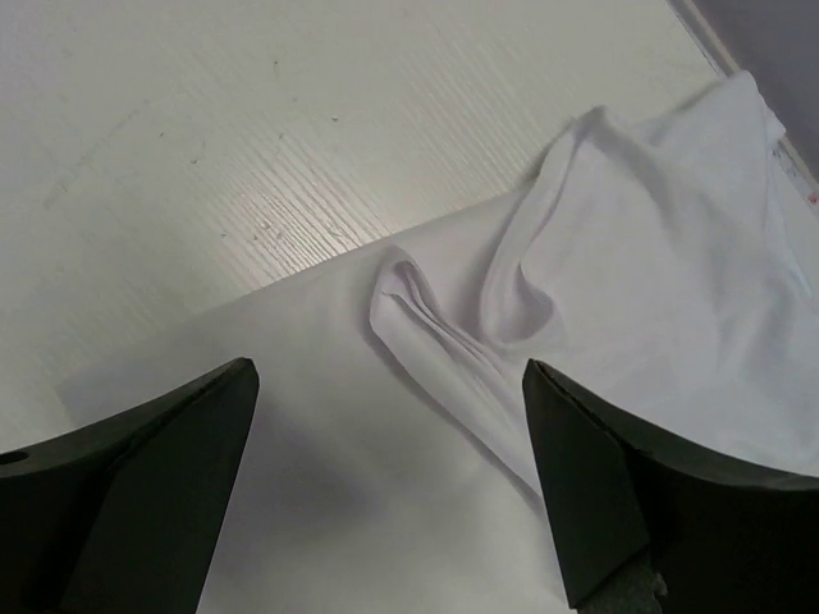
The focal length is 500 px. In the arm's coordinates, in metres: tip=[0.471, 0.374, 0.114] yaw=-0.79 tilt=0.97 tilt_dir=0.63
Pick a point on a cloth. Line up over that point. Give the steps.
Cloth: at (376, 504)
Going straight down, the gripper lands at: (355, 361)
Offset right in the picture ≈ 0.012 m
Offset up in the picture ≈ -0.068 m
Picture right, in the arm's axes = (cos(yaw), sin(yaw)) = (cos(-0.79), sin(-0.79)) = (0.704, -0.710)
Picture up, in the arm's axes = (-sin(yaw), cos(yaw)) = (0.710, 0.704)
Move = offset right × picture right + offset up × picture up = 0.012 × (0.704, -0.710) + (-0.068) × (0.710, 0.704) = (-0.040, -0.056) m
Goal = tip + move = (0.471, 0.374) + (-0.040, -0.056) = (0.431, 0.318) m
Distance to move = √((-0.040)² + (-0.056)²) = 0.069 m
Lined up to begin with (within 0.02 m)? 0.069 ≥ 0.02, so no
